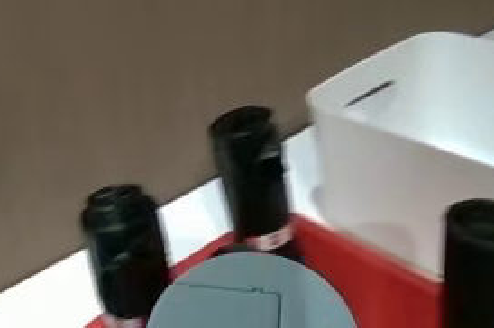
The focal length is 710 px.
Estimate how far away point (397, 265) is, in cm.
44.4
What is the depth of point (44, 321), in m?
0.53
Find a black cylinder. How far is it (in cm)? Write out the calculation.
Position in the image: (119, 217)
Edges: (94, 276), (165, 261)
Apparent size = sqrt((165 - 94)^2 + (276 - 261)^2) = 73 px
Real size: about 3.7 cm
Depth = focal length * real size / apparent size = 710 * 3.7 / 73 = 36.0 cm
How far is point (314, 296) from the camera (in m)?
0.17
